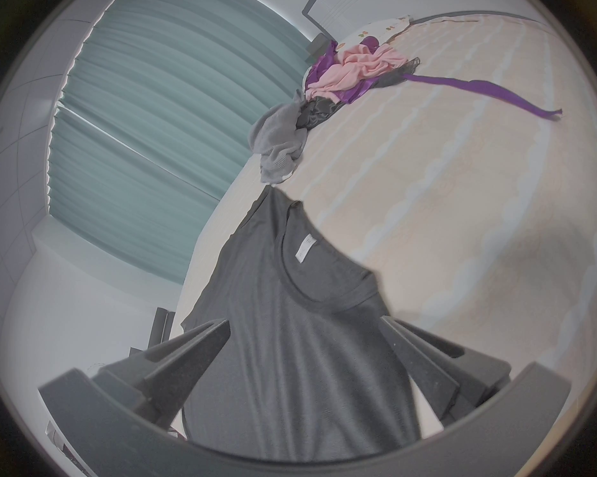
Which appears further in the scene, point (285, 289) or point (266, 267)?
point (266, 267)

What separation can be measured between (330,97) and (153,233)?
233.4cm

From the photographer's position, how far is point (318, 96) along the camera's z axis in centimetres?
35.1

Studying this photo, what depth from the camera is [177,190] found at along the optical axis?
1.456 metres

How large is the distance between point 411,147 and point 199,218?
2.010m

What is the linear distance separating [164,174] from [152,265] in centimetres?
145.5

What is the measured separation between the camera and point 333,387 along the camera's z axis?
10.1 centimetres

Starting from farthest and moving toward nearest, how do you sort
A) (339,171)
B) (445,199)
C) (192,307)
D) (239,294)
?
(192,307) → (239,294) → (339,171) → (445,199)

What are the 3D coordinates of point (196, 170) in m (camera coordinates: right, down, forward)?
(-0.996, -0.661, 1.391)

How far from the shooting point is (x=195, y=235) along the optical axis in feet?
6.052

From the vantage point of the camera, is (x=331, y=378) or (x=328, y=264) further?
(x=328, y=264)

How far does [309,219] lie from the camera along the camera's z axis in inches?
8.75

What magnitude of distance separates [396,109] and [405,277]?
242mm

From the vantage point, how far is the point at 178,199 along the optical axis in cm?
151.7

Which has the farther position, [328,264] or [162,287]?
[162,287]

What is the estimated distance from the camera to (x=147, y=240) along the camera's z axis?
1.687 m

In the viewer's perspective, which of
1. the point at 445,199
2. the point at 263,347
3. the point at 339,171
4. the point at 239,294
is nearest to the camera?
the point at 445,199

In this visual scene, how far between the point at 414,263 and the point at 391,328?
0.056m

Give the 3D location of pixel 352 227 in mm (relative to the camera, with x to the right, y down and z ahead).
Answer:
(55, -11, 163)

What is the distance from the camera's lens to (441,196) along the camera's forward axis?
0.343ft

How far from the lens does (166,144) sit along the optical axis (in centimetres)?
115.5

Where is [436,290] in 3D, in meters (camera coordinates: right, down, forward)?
(0.090, 0.034, 0.086)

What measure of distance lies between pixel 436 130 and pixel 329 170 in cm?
15.4
